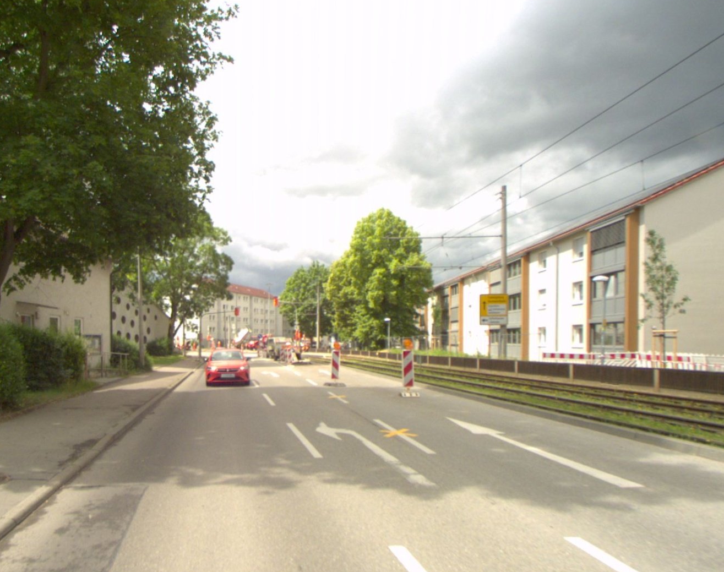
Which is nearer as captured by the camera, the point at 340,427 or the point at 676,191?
the point at 340,427

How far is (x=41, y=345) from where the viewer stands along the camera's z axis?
12.6 metres

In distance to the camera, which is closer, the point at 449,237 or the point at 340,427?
the point at 340,427

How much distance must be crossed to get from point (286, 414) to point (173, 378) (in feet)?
40.5

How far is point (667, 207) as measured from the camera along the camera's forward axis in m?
29.2

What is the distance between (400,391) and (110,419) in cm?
1018

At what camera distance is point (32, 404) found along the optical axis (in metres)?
10.1

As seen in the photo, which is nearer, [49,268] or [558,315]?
[49,268]

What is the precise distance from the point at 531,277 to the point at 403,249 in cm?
2281

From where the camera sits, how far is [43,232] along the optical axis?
36.8 feet

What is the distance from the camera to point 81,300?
21.0 m

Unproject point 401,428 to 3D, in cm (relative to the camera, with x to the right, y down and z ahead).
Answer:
(66, 276, 999)

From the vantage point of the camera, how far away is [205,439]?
27.1ft

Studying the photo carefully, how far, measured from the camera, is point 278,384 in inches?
807

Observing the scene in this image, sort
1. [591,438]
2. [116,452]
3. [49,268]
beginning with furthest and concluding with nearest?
[49,268], [591,438], [116,452]

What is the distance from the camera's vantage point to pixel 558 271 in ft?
123

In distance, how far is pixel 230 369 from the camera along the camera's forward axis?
17.9 m

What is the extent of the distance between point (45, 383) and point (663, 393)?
18.3 metres

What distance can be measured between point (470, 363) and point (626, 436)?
20500 millimetres

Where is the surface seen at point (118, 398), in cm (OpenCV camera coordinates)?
(-710, 322, 1312)

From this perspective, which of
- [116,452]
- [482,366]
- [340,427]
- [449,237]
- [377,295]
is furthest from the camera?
[377,295]

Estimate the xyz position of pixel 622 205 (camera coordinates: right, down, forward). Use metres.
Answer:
(14.86, -4.54, 36.85)

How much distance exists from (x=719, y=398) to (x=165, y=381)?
57.8 feet
